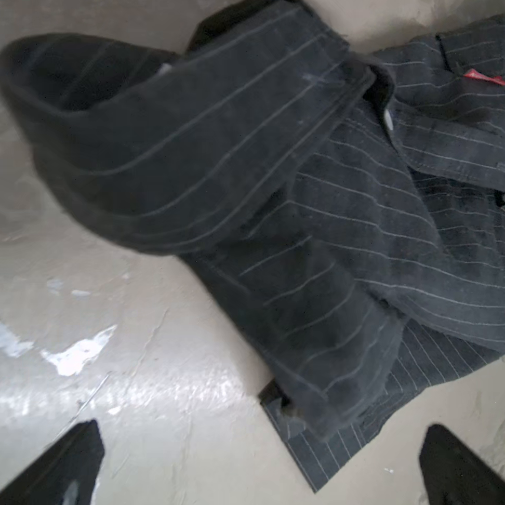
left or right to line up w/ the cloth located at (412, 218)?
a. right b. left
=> a
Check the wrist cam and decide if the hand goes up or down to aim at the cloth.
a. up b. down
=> a
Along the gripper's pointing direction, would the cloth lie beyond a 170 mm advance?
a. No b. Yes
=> a
